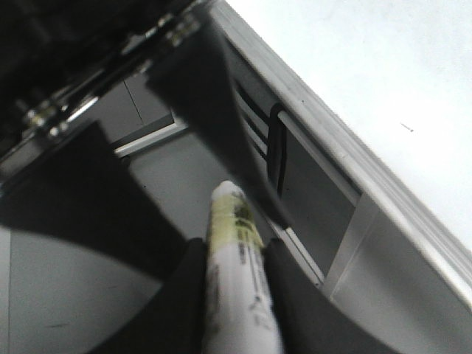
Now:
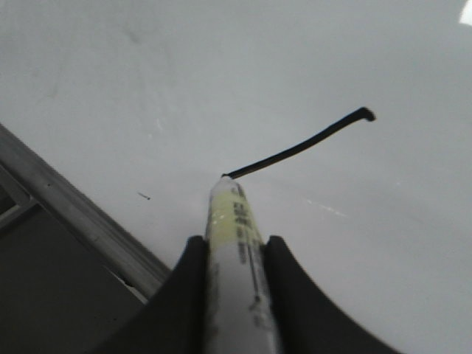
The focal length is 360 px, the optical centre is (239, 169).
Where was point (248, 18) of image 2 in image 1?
out of view
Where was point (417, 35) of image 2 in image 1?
out of view
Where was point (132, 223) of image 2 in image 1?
[385, 150]
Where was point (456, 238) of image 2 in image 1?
out of view
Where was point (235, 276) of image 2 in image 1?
moved
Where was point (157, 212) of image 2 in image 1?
[417, 145]
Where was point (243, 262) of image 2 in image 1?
moved
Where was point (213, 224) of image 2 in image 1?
moved
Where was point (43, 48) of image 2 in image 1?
out of view
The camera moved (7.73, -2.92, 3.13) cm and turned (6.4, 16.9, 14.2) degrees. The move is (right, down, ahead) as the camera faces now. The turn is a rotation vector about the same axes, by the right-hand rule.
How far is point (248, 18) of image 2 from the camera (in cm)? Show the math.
In image 1: out of view, so can't triangulate
Depth: about 17.5 cm
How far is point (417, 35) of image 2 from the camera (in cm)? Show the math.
In image 1: out of view, so can't triangulate
Depth: about 14.4 cm
